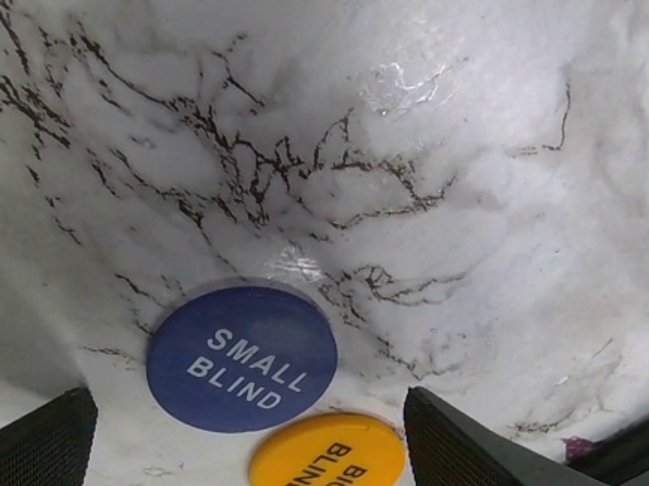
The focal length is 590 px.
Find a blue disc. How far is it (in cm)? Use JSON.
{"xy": [244, 358], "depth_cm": 14.5}
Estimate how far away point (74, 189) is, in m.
0.113
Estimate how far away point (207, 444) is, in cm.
17.0
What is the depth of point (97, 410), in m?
0.150
